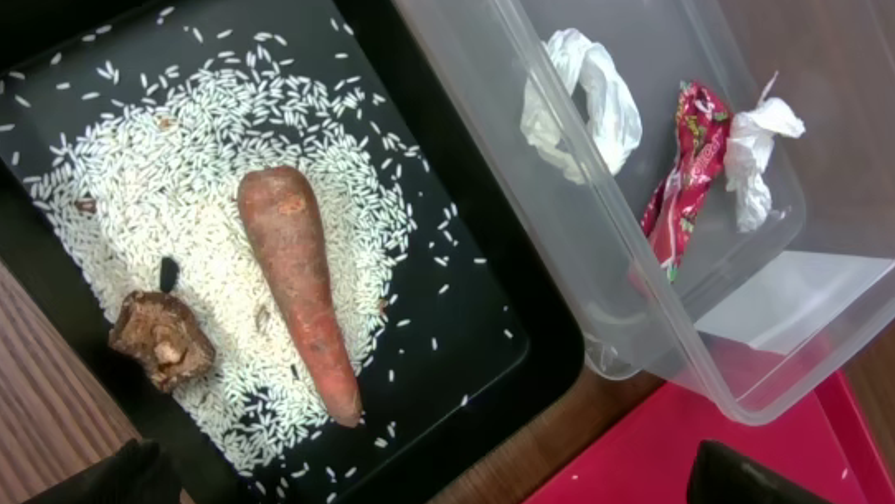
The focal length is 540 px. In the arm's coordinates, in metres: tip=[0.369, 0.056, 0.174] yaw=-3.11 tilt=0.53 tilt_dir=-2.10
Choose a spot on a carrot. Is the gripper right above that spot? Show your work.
Carrot: at (276, 197)
Going straight down, the gripper lands at: (327, 347)
Offset right in the picture: about -0.023 m
Offset up in the picture: about 0.066 m
Picture right, in the arm's axes = (cos(yaw), sin(yaw)) = (cos(-3.11), sin(-3.11)) = (-1.000, -0.032)
Picture up, in the arm's axes = (-sin(yaw), cos(yaw)) = (0.032, -1.000)
Move = offset right * picture right + offset up * picture up = -0.023 * (-1.000, -0.032) + 0.066 * (0.032, -1.000) = (0.025, -0.065) m
New position = tip + move = (0.369, 0.056) + (0.025, -0.065) = (0.394, -0.009) m
Distance to move = sqrt(0.025^2 + (-0.065)^2) = 0.070 m
Lined up (within 0.02 m)? 0.070 >= 0.02, so no
